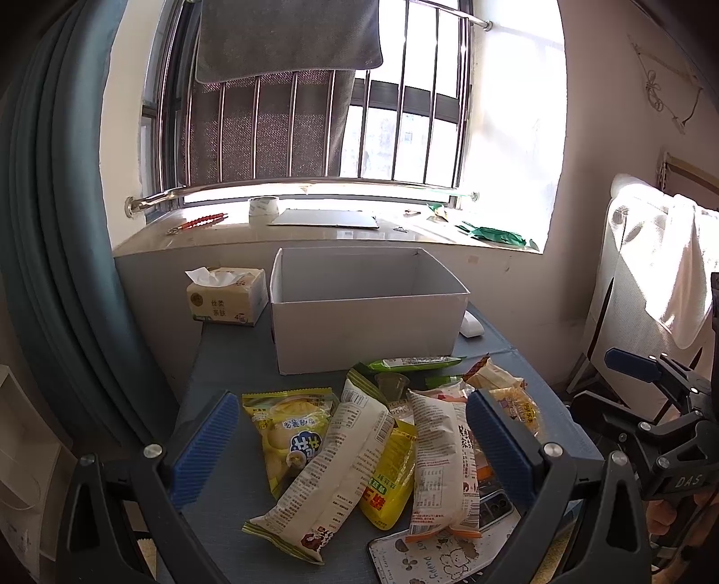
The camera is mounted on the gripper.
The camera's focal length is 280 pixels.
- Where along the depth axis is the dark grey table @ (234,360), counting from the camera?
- 0.402 metres.
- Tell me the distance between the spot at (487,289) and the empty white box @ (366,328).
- 0.495 metres.
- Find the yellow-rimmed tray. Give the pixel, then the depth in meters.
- There isn't a yellow-rimmed tray in this view.
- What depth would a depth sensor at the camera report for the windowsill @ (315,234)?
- 0.601 metres.
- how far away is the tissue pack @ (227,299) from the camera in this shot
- 0.450 metres.
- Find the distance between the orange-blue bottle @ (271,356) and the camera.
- I can't answer that: there isn't an orange-blue bottle in the photo.
